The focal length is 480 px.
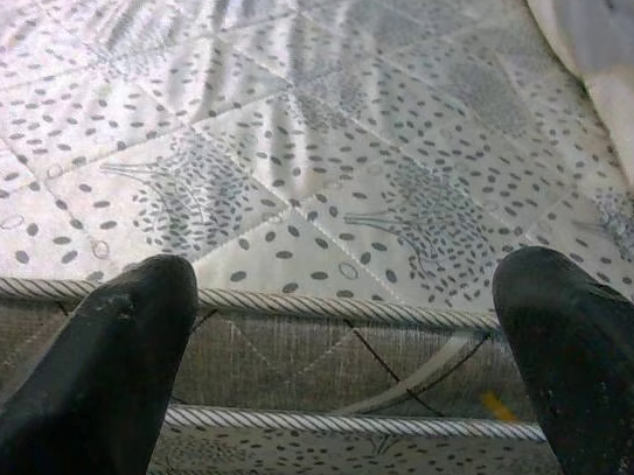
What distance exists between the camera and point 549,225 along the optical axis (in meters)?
0.30

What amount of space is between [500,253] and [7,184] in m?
0.28

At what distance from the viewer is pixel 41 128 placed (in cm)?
29.7

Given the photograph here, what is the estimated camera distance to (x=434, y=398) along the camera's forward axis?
25.3 cm

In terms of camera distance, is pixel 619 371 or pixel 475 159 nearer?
pixel 619 371

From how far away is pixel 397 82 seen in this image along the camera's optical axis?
392 millimetres

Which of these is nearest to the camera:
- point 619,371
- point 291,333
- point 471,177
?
point 619,371

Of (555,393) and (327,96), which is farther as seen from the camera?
(327,96)

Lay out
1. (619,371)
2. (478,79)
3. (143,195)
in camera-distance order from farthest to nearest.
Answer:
(478,79), (143,195), (619,371)

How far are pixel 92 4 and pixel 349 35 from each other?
0.23 meters

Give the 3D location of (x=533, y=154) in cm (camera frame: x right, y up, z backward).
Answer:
(16.2, 6.2, -35.9)

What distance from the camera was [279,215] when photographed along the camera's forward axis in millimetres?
271

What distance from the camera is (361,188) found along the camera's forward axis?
0.30 meters

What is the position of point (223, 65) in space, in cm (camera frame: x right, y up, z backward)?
(-7.3, 13.3, -37.4)

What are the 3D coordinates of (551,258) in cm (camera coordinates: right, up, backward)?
(4.5, -0.4, -9.1)

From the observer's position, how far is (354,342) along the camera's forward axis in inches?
9.31

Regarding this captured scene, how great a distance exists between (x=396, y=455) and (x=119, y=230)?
22.5cm

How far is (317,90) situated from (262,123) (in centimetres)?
6.3

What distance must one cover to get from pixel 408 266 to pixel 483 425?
102 millimetres

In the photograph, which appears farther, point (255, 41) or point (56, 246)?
point (255, 41)

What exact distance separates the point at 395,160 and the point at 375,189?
0.115 feet

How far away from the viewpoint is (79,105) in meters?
0.32

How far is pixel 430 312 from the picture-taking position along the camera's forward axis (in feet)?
0.80
